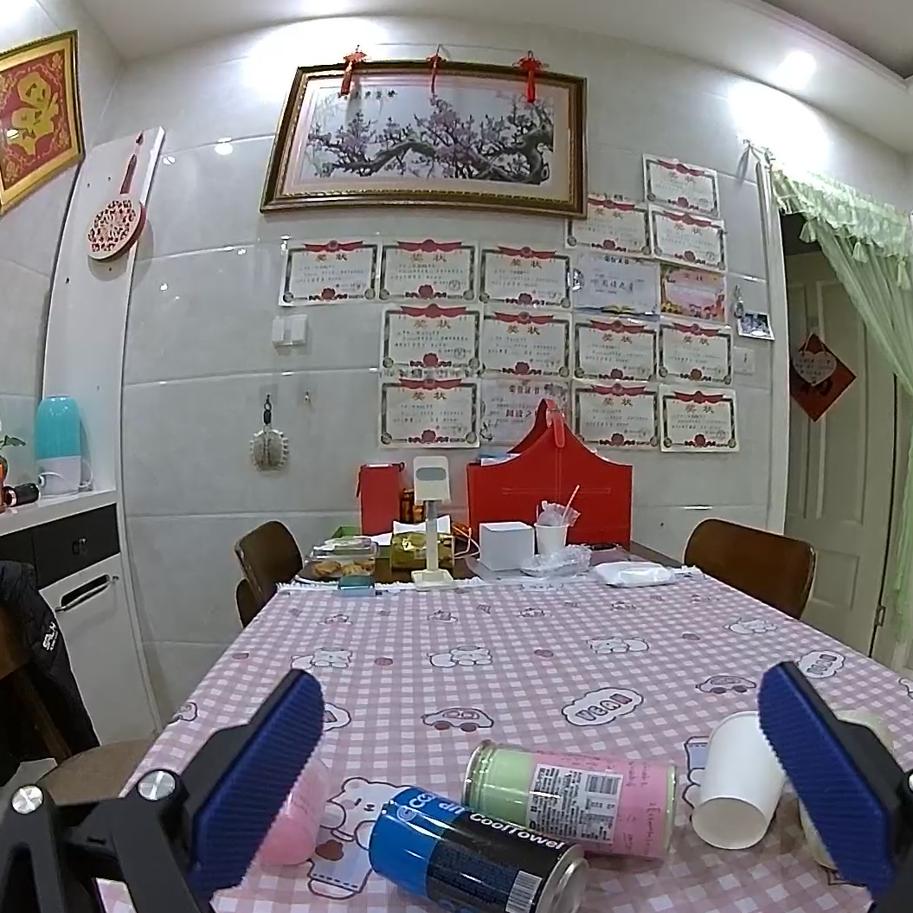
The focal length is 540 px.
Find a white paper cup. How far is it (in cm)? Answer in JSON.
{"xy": [736, 781], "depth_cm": 30.9}
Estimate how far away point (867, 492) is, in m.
2.140
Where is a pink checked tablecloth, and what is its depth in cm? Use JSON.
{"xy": [500, 685], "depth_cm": 57.9}
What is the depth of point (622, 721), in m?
0.501
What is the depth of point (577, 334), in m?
1.501
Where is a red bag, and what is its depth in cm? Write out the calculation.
Pixel: (548, 486)
Endpoints: (466, 469), (631, 477)
Span in pixels = √((631 - 466)² + (477 - 469)²) = 165 px
Physical span ≈ 42.5 cm
Depth = focal length × physical span / span in pixels = 540 × 42.5 / 165 = 139.1 cm
